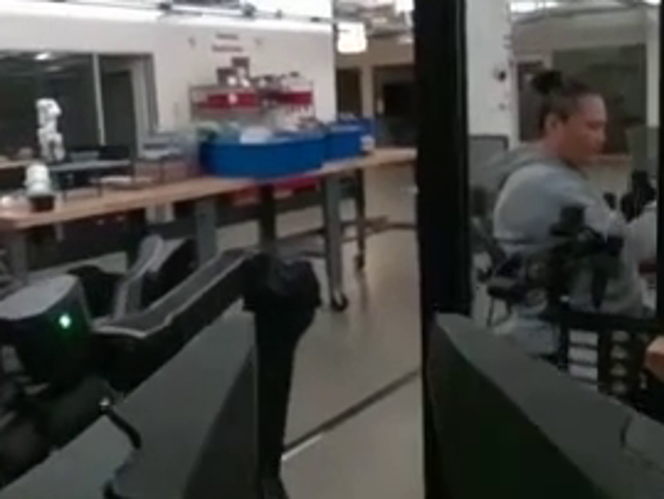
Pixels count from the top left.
1. How much greater is the camera distance to the spot at pixel (527, 30) than to the spot at pixel (608, 349) in m? Round it.
My estimate is 3.1 m.
2. Depth check: is the spot at pixel (445, 238) in front of the spot at pixel (576, 280) from the camera's point of view? Write 1 for yes and 0 for no.
1
3. The spot at pixel (312, 418) vs the spot at pixel (265, 223): is the first one farther from the camera? Write 1 for yes and 0 for no.
0
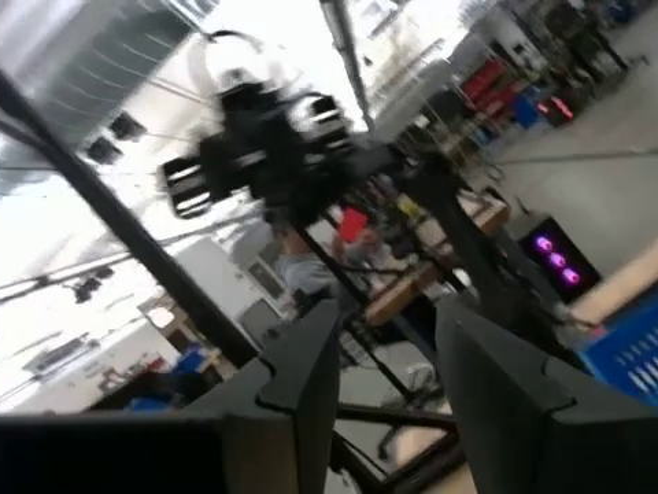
4. How much greater is the camera distance to the spot at pixel (43, 395) than to the spot at pixel (195, 310) in m? Round it.
My estimate is 4.0 m.
5. Depth check: is the spot at pixel (506, 28) in front of the spot at pixel (587, 277) from the camera's point of view? Write 1 for yes and 0 for no.
0
6. The spot at pixel (601, 157) vs the spot at pixel (21, 284): is the first one farther from the camera? Write 1 for yes and 0 for no.
1
